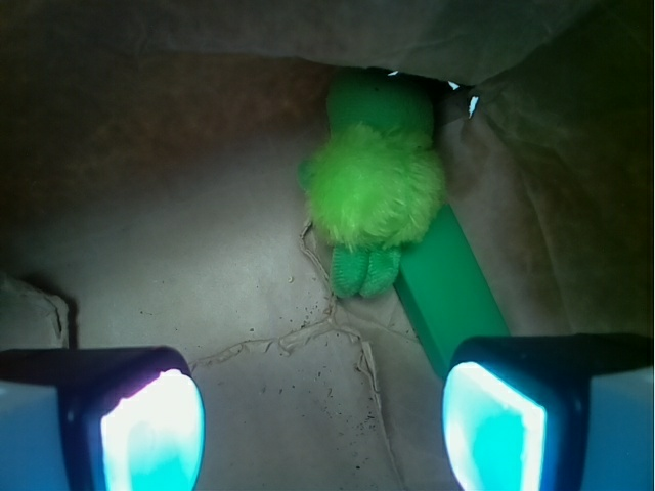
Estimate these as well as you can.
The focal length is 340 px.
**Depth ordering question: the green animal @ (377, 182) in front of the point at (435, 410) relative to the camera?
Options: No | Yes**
Yes

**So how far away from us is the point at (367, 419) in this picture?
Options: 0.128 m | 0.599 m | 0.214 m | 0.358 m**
0.128 m

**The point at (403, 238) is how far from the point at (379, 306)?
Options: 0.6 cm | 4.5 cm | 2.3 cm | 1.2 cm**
4.5 cm

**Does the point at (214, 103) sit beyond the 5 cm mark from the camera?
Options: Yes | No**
Yes

